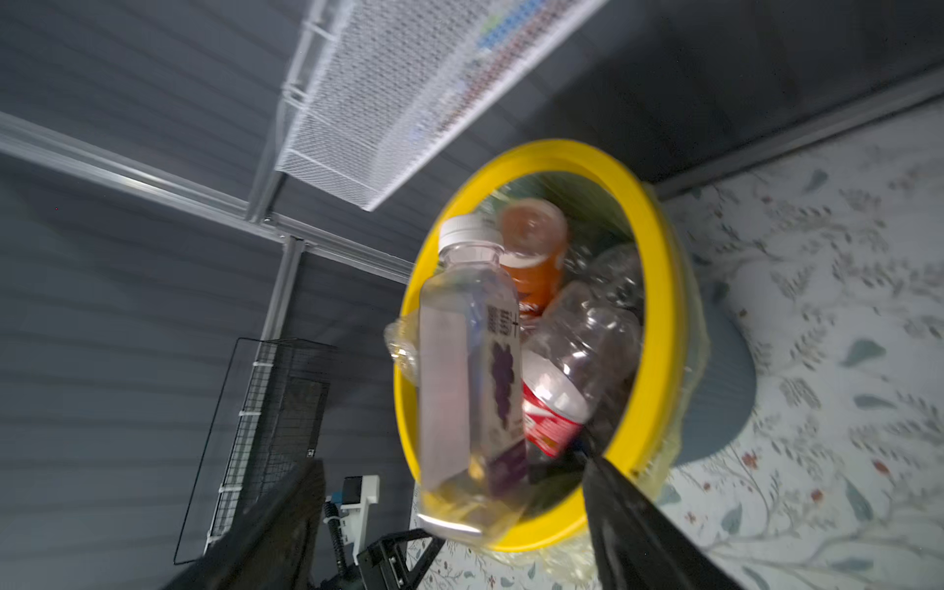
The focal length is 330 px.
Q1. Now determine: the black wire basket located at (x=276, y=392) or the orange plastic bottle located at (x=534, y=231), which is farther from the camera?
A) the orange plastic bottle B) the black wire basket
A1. B)

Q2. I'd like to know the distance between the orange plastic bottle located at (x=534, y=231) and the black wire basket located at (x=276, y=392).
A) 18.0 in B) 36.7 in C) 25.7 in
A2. C)

